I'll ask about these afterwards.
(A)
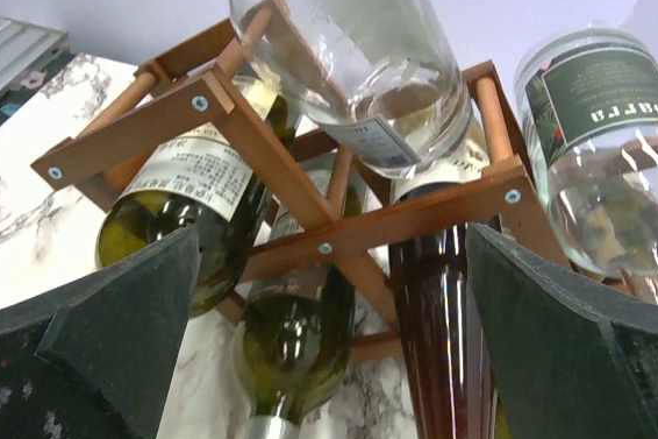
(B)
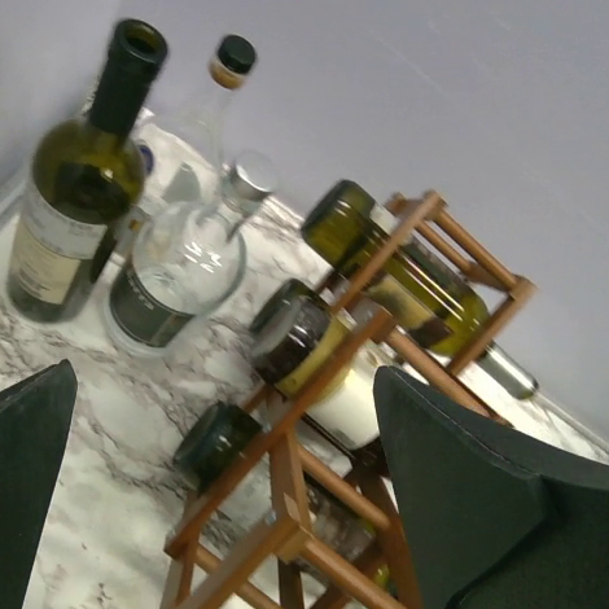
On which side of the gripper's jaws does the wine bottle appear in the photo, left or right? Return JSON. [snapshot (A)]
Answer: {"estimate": "left"}
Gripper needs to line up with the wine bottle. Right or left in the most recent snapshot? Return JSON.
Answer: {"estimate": "right"}
